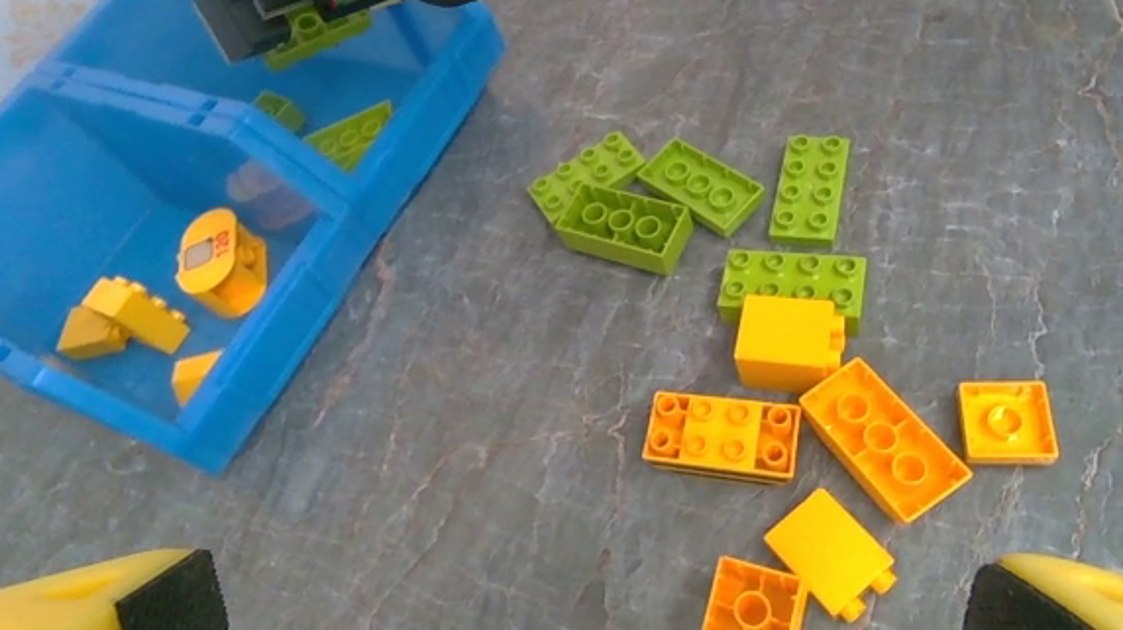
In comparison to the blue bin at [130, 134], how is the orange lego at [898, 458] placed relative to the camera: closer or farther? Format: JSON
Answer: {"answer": "closer"}
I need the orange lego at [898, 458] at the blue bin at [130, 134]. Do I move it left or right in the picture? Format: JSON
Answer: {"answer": "left"}
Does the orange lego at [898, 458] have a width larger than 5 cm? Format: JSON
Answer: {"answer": false}
